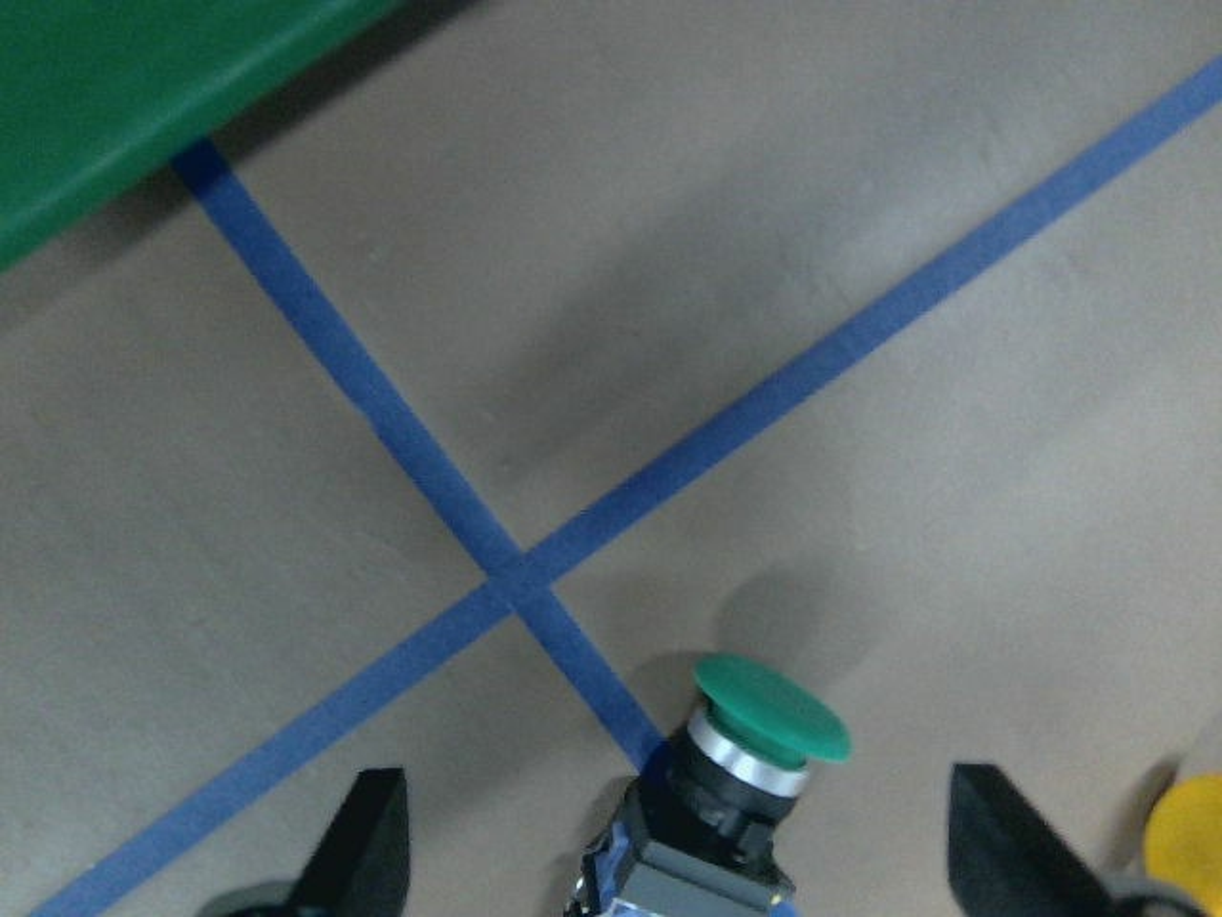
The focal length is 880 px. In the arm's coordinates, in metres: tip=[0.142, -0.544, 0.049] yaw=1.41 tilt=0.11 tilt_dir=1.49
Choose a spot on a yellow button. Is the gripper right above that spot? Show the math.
Yellow button: pixel (1186, 820)
Spot straight below the gripper: (641, 675)
Error right in the image ≈ 0.139 m
Error up in the image ≈ -0.041 m
Image right, in the arm's axes = (cos(yaw), sin(yaw)) = (cos(1.41), sin(1.41)) = (0.160, 0.987)
Image up, in the arm's axes = (-sin(yaw), cos(yaw)) = (-0.987, 0.160)
Move = error right × image right + error up × image up = 0.139 × (0.160, 0.987) + (-0.041) × (-0.987, 0.160) = (0.063, 0.131) m
Goal = tip + move = (0.142, -0.544) + (0.063, 0.131) = (0.205, -0.413) m
Distance to move = √(0.063² + 0.131²) = 0.145 m
Lined up (within 0.02 m)? 0.145 ≥ 0.02, so no
